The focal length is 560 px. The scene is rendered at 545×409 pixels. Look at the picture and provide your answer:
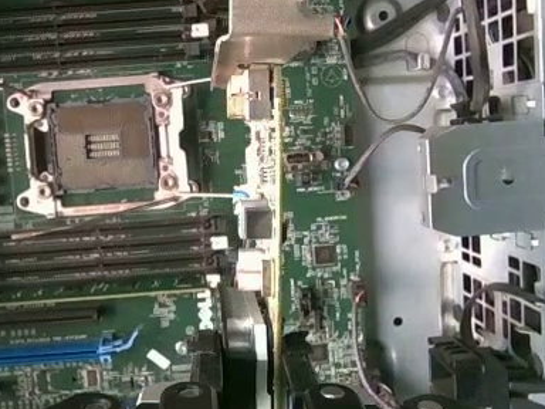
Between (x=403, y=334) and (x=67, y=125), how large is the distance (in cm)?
23.8

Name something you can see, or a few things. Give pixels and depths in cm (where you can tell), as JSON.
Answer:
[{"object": "bare CPU socket", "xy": [105, 142], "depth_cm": 30.6}, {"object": "gpu", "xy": [259, 142]}]

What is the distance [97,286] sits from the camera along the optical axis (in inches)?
12.30

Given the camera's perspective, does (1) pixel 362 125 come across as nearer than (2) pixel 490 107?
No

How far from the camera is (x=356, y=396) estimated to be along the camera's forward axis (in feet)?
0.368

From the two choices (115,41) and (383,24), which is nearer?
(115,41)

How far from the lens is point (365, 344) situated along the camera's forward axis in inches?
13.47

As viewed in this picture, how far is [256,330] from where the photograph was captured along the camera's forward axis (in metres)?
0.143

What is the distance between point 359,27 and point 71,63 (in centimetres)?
16.9

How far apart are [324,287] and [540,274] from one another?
0.114 m

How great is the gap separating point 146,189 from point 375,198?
0.137m

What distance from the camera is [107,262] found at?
313 millimetres

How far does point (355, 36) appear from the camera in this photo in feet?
1.097

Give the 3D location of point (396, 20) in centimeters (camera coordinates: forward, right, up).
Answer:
(33.4, 7.3, 10.9)

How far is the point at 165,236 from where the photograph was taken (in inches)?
12.39

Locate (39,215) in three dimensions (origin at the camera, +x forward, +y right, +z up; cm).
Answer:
(30.8, -13.3, -0.6)

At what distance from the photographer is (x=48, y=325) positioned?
0.314 meters

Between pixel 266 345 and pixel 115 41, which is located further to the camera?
pixel 115 41
